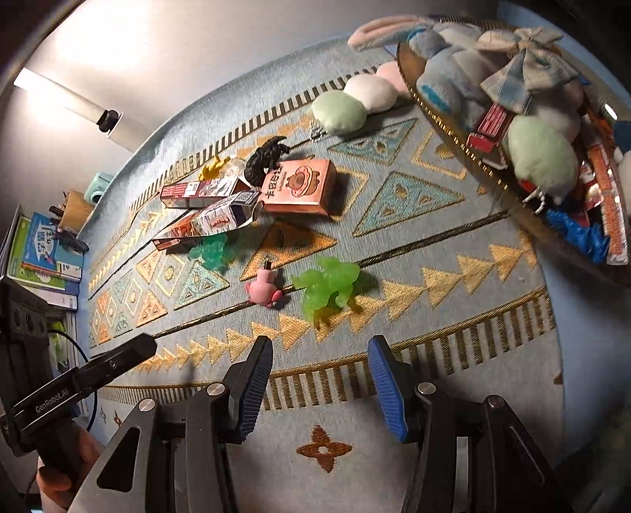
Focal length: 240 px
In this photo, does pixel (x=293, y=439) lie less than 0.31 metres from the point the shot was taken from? Yes.
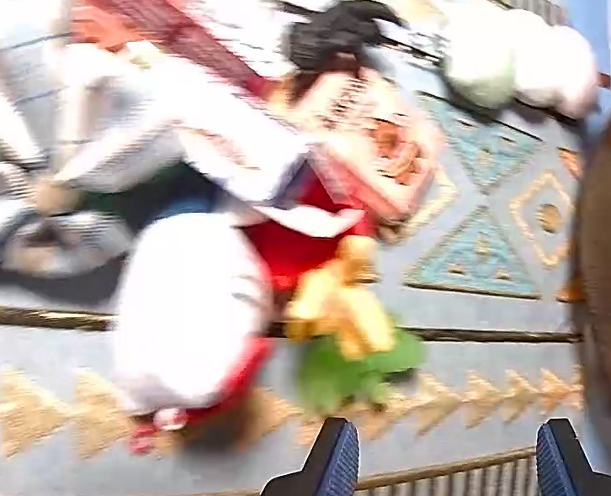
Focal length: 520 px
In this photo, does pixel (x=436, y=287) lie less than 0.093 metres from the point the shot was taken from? No.
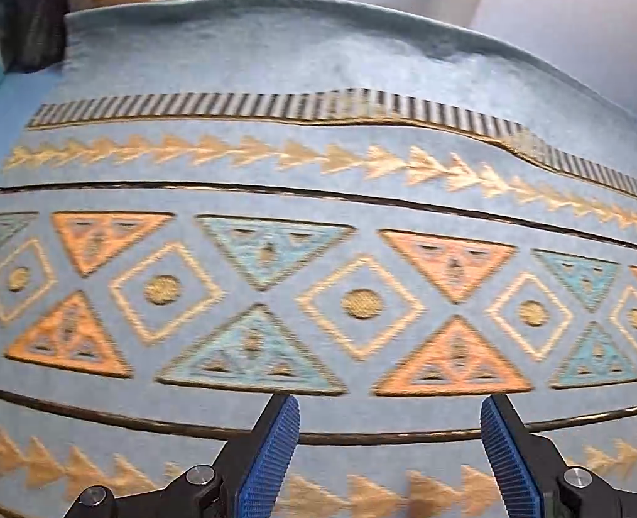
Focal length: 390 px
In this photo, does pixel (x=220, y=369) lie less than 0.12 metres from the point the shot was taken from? No.
